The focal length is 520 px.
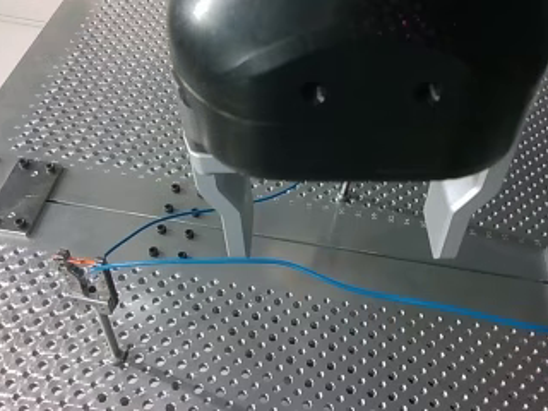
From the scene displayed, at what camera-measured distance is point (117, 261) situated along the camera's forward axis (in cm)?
54.9

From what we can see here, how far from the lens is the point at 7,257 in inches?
21.29

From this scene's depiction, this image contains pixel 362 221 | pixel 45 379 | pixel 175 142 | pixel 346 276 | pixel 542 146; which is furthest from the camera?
pixel 542 146

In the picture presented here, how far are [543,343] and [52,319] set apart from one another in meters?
0.49

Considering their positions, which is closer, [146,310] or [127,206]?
[146,310]

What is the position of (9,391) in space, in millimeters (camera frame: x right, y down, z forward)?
(-229, 161, 460)

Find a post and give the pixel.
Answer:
(96, 286)

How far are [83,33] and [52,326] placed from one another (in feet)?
1.51

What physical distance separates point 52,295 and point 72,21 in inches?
18.05

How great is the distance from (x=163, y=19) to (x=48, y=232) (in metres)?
0.41

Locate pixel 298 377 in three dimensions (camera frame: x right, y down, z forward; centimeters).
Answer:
(2.3, 16.3, 48.7)

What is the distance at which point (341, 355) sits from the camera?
1.655 ft

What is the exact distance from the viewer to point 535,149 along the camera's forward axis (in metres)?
0.72

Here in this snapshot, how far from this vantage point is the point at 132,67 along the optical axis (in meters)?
0.74

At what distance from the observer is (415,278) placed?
0.57m

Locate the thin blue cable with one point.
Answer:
(379, 295)

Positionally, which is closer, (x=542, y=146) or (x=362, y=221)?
(x=362, y=221)

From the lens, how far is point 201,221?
1.937 feet

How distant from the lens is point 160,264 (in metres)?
0.55
